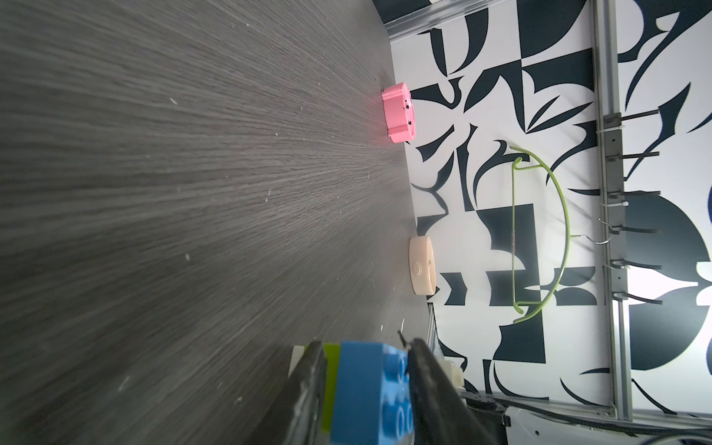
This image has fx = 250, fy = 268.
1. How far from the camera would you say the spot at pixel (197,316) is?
4.2 in
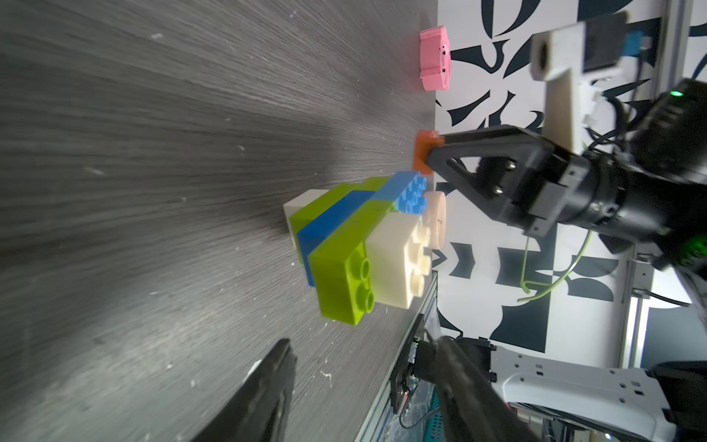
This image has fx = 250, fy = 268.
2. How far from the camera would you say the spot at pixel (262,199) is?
6.0 in
